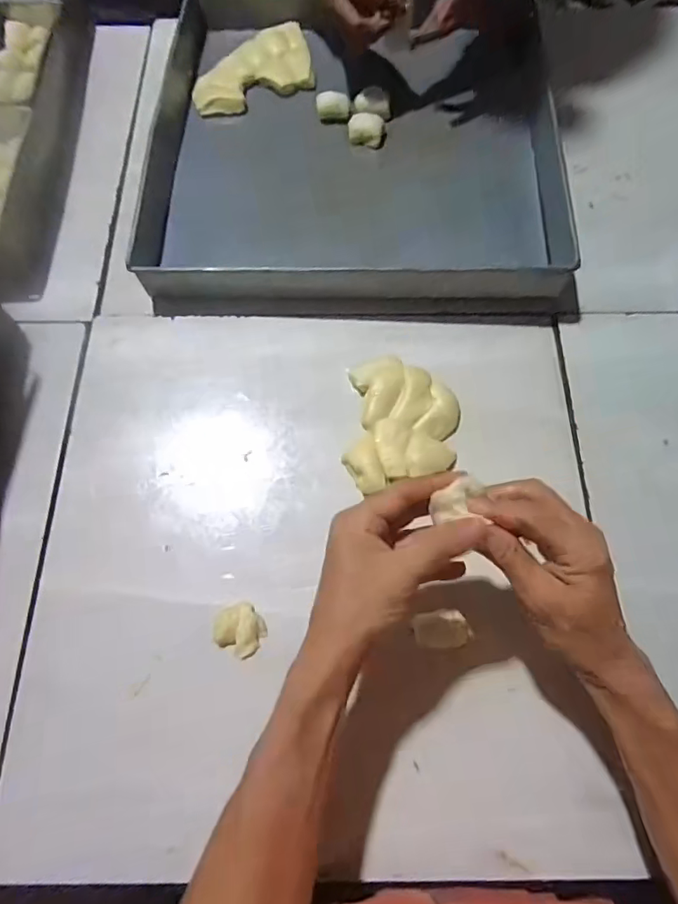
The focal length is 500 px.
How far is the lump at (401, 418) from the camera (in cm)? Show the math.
Opposite edges: (383, 358), (383, 489)
Physical size ~ 12.8 cm
Apparent size = 489 - 358 = 131 px
Depth = focal length * physical size / apparent size = 500 * 12.8 / 131 = 48.9 cm
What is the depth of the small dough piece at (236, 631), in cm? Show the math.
Opposite edges: (241, 602), (241, 659)
Physical size ~ 4.8 cm
Apparent size = 659 - 602 = 57 px
Depth = focal length * physical size / apparent size = 500 * 4.8 / 57 = 42.1 cm
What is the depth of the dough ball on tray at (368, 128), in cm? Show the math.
Opposite edges: (347, 129), (385, 129)
Physical size ~ 4.7 cm
Apparent size = 385 - 347 = 38 px
Depth = focal length * physical size / apparent size = 500 * 4.7 / 38 = 61.8 cm
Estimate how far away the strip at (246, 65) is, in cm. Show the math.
Opposite edges: (191, 95), (310, 52)
Physical size ~ 16.4 cm
Apparent size = sqrt((310 - 191)**2 + (95 - 52)**2) = 127 px
Depth = focal length * physical size / apparent size = 500 * 16.4 / 127 = 64.6 cm
